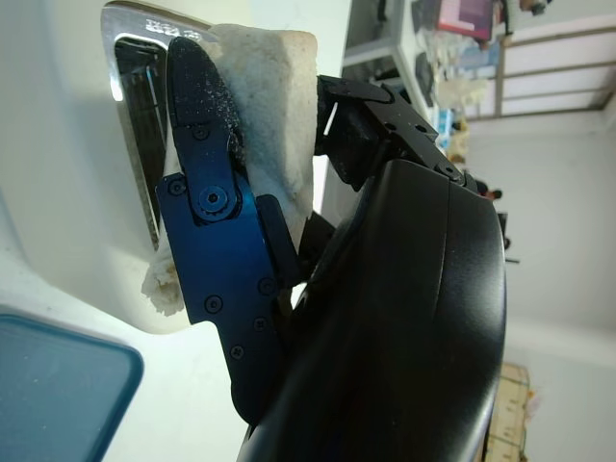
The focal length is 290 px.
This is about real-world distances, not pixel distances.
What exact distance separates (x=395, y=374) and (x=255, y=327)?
34mm

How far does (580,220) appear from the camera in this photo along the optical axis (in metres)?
3.39

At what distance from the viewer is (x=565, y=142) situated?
376.6 cm

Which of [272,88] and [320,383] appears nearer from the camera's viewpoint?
[320,383]

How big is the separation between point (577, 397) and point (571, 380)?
14.7cm

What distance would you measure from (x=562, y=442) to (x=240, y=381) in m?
4.07

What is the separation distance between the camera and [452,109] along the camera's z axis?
1.83 m

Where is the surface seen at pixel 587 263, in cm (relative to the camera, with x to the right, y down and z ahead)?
(331.5, 42.6, 322.6)

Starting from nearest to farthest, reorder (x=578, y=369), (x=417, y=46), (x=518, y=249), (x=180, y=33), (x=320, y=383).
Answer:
(x=320, y=383) → (x=180, y=33) → (x=417, y=46) → (x=578, y=369) → (x=518, y=249)

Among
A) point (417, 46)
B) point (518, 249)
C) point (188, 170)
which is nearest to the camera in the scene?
point (188, 170)

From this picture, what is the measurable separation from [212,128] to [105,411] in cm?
34.1

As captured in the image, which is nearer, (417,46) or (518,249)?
(417,46)

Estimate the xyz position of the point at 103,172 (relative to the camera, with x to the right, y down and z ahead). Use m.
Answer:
(-0.089, -0.024, 0.132)

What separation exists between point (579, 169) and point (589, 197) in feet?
1.31

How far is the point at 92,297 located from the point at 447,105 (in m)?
1.97

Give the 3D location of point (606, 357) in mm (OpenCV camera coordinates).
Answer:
(2972, 1265, 2649)

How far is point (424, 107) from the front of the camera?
4.354 ft

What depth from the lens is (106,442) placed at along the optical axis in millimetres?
281

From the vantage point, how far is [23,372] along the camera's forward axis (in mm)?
227

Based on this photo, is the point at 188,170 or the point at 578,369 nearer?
the point at 188,170

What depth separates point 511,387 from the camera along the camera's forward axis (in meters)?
2.82

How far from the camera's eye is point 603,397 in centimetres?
254.0

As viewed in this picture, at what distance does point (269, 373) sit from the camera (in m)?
0.07
